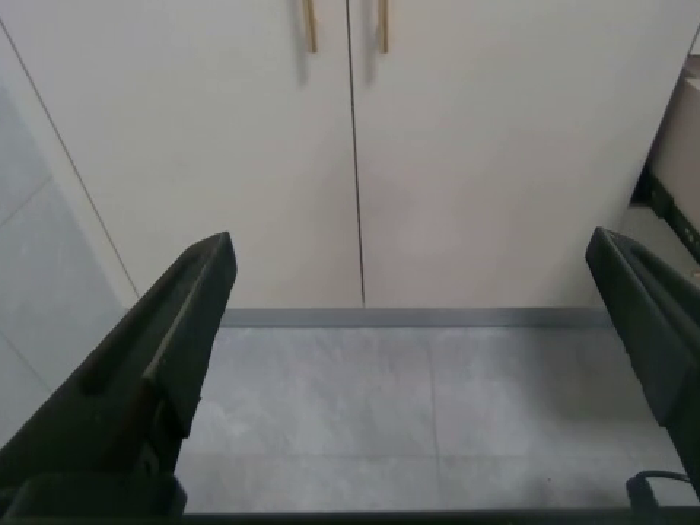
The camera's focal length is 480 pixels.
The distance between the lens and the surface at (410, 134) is 0.659 metres.
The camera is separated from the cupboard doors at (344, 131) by 0.662 metres.
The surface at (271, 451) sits 0.822 metres from the camera.
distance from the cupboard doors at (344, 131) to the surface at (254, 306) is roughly 0.396 metres
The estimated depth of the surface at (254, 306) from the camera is 0.904 metres.
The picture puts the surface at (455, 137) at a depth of 0.656 metres.
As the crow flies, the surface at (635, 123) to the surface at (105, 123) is 0.721 metres.
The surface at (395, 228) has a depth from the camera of 0.768 metres.
